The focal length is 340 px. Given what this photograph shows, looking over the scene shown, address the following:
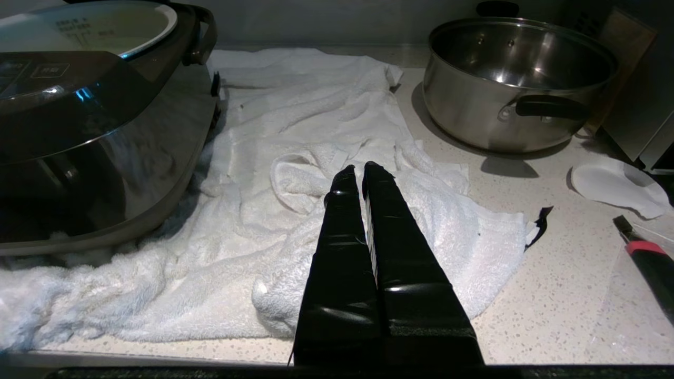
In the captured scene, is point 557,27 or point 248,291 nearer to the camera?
point 248,291

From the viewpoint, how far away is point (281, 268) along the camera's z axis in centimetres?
30.4

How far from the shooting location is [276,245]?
0.354 meters

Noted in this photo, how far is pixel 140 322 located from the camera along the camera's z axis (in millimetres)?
308

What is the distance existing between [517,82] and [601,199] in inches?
9.75

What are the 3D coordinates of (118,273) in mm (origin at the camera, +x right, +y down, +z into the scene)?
(-216, 79, 332)

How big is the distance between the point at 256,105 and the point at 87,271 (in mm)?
335

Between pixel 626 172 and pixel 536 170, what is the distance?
121mm

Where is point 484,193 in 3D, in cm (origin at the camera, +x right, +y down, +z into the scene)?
(18.5, 0.2, 43.2)

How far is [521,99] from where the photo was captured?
0.380 metres

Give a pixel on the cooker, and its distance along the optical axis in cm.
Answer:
(95, 132), 26.2 cm

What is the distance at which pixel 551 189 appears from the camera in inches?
17.40

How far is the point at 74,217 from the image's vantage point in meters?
0.298

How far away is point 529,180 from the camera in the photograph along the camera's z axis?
0.453 m

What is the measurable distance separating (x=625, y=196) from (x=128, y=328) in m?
0.582

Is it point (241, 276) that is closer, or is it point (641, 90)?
point (241, 276)

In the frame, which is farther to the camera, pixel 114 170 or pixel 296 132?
pixel 296 132

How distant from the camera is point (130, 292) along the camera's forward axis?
318 millimetres
